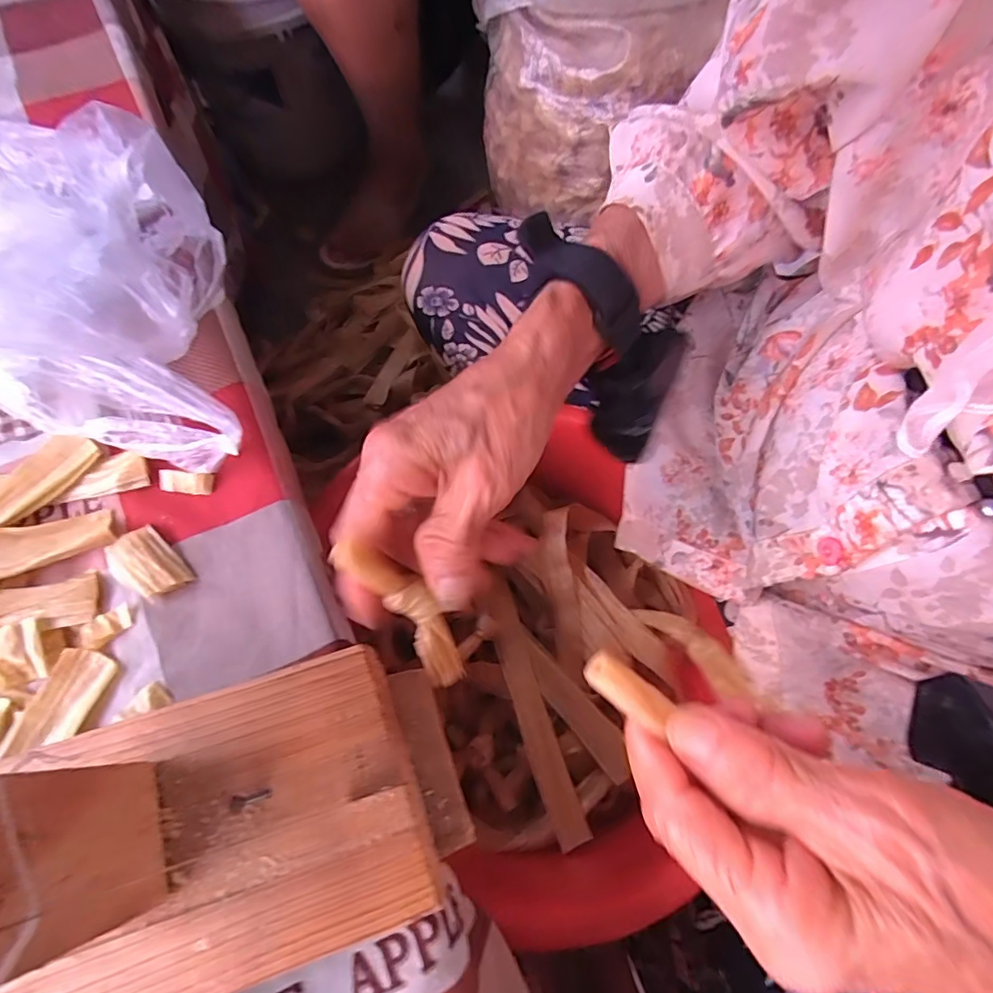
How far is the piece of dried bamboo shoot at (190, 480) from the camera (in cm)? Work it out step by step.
Edge pixels: (158, 479), (214, 485)
Actual span ≈ 2.8 cm
Apparent span = sqrt((214 - 158)^2 + (485 - 479)^2) = 56 px
Focal length ≈ 530 px
Depth = focal length * actual span / apparent span = 530 * 2.8 / 56 = 26.5 cm
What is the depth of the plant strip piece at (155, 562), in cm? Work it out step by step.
Edge pixels: (119, 536), (171, 592)
Actual span ≈ 3.5 cm
Apparent span = sqrt((171 - 119)^2 + (592 - 536)^2) = 76 px
Depth = focal length * actual span / apparent span = 530 * 3.5 / 76 = 24.4 cm
